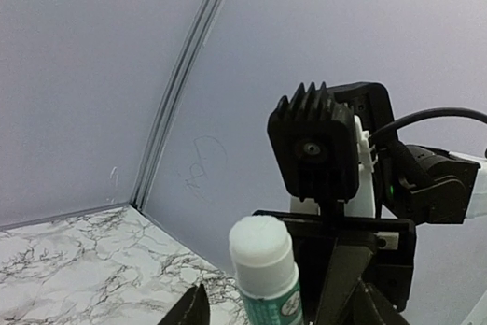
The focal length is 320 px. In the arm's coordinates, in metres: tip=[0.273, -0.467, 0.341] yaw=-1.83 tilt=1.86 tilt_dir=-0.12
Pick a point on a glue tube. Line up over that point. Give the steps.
Glue tube: pixel (266, 268)
Spot straight below the gripper: (270, 322)
Gap right in the image ~ -0.012 m
Gap up in the image ~ -0.013 m, ignoring height (the point only appears above the landing spot because of the viewpoint)
Image right, in the arm's axes = (cos(yaw), sin(yaw)) = (cos(-1.83), sin(-1.83)) = (-0.256, -0.967)
Image up, in the arm's axes = (-sin(yaw), cos(yaw)) = (0.967, -0.256)
Move = gap right * image right + gap up * image up = -0.012 * (-0.256, -0.967) + (-0.013) * (0.967, -0.256) = (-0.009, 0.015) m
Goal = tip + move = (0.273, -0.467) + (-0.009, 0.015) = (0.264, -0.452) m
Distance to move = sqrt((-0.009)**2 + 0.015**2) = 0.017 m
Lined up already (within 0.02 m)? 0.017 < 0.02, so yes
